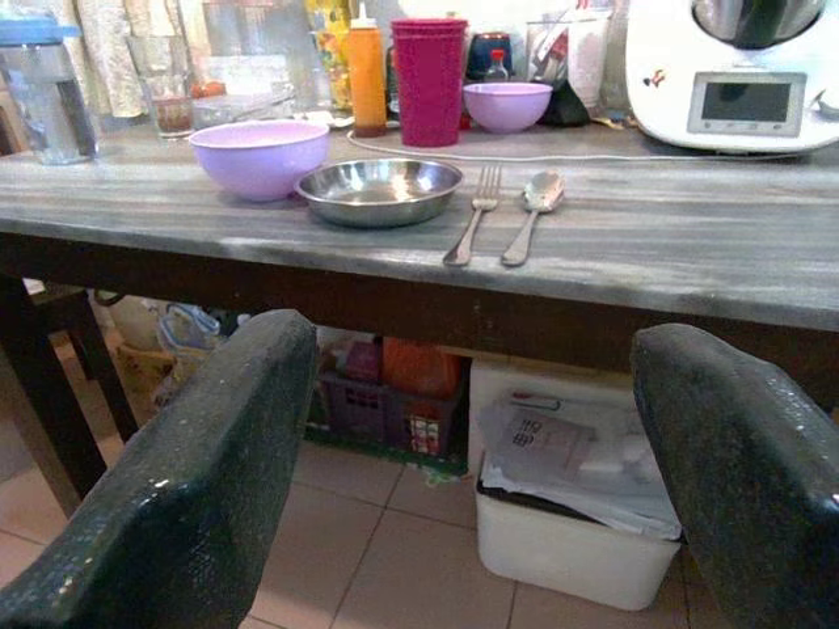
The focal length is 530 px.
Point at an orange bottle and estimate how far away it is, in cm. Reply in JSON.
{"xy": [366, 72], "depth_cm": 80.5}
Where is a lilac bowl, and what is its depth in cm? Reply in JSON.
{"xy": [260, 156], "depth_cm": 51.3}
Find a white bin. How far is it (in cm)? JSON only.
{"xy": [576, 505], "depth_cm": 79.6}
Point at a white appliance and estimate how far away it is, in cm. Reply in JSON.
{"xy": [745, 72], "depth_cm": 66.3}
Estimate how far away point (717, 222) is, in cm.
47.7
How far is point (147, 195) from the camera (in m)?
0.60
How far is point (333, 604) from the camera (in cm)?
93.3
